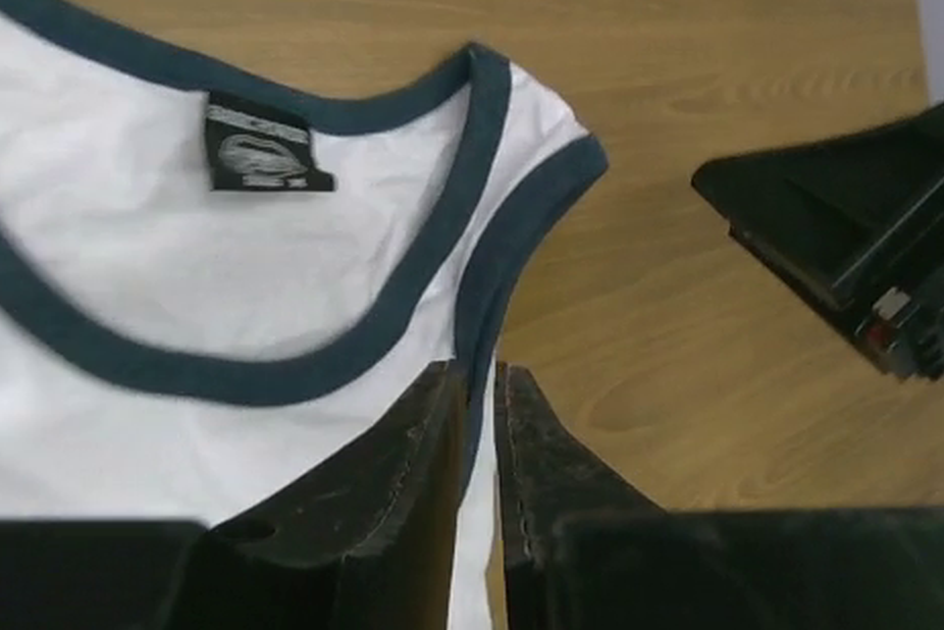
gap fingertips the fabric at (92, 335)	154 mm
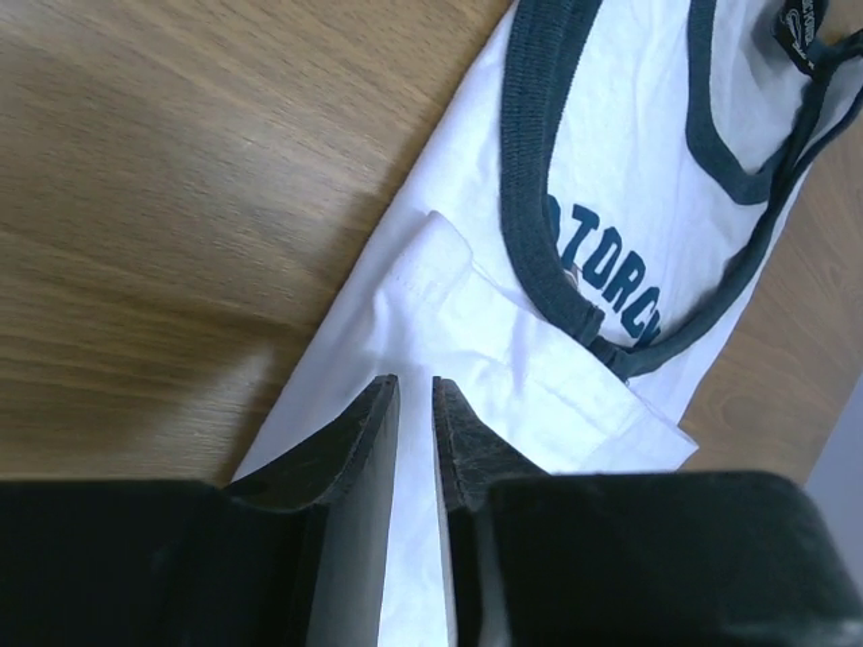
gap fingertips the fabric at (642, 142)	155 mm
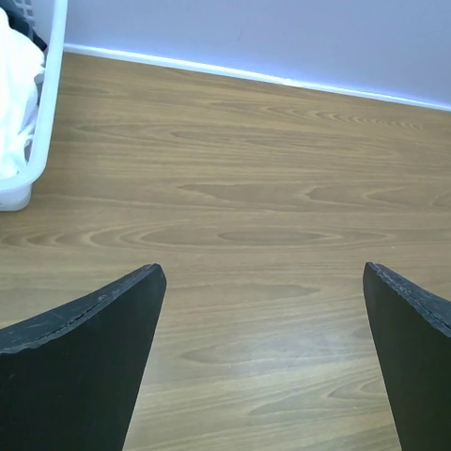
gap fingertips the white cloth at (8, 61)	423 mm
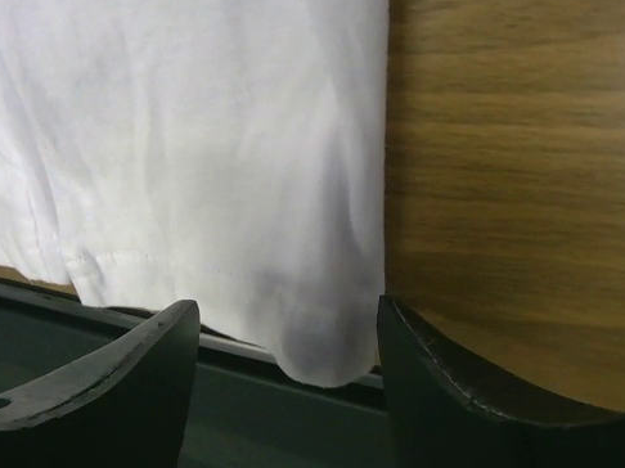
gap fingertips the white cloth at (138, 118)	74 mm
